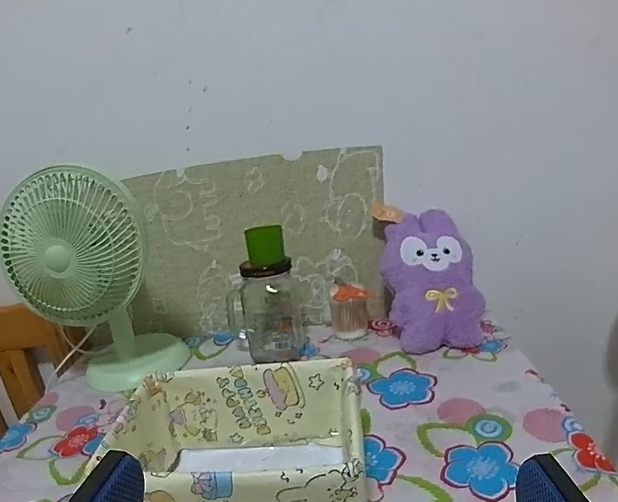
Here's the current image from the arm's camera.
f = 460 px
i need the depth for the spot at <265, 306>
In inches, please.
Approximately 24 inches.
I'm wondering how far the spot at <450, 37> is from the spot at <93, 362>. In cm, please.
About 77 centimeters.
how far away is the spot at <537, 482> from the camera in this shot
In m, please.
Roughly 0.09 meters from the viewpoint.
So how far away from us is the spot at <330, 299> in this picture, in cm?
73 centimeters or so.
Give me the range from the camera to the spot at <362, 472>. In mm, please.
Estimated at 260 millimeters.
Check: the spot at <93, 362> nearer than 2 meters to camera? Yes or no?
Yes.
